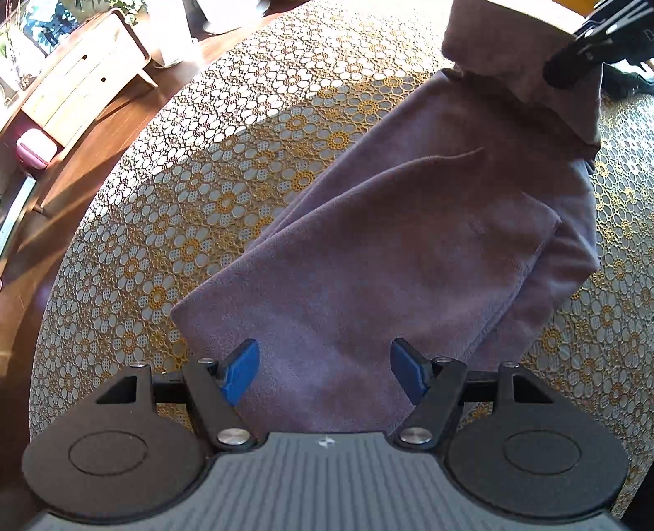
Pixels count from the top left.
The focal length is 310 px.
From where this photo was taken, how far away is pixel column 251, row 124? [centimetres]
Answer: 25.5 centimetres
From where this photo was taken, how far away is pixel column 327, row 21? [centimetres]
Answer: 29.8 centimetres
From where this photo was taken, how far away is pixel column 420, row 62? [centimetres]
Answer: 25.4 centimetres
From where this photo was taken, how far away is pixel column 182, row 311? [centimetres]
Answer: 18.1 centimetres
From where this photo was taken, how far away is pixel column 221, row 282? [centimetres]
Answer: 19.1 centimetres
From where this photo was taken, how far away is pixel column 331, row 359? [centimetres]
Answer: 18.0 centimetres
